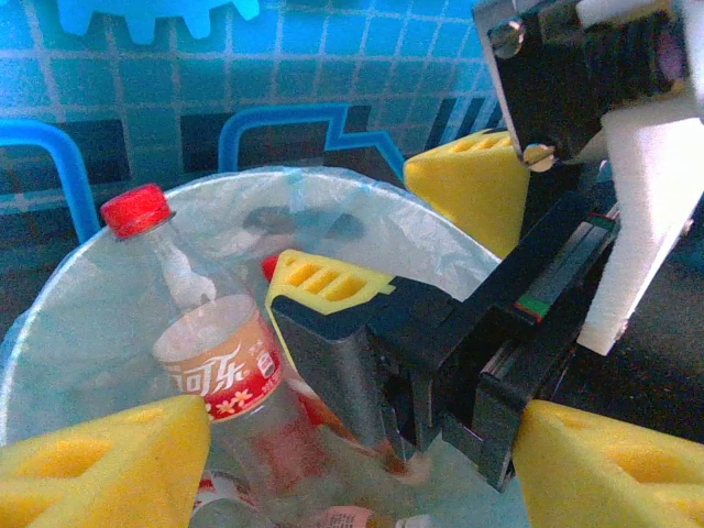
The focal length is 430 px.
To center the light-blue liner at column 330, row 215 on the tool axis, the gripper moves 2.1 centimeters to the left and 3.7 centimeters down.
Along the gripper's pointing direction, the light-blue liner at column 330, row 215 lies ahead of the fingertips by 22.4 centimeters.
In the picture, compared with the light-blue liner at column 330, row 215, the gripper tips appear lower.
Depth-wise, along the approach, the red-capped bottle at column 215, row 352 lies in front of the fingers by 11.1 centimeters.
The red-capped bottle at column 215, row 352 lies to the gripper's left.
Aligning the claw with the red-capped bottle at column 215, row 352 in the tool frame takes 7.6 centimeters to the left and 7.2 centimeters down.
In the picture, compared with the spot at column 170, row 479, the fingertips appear higher.
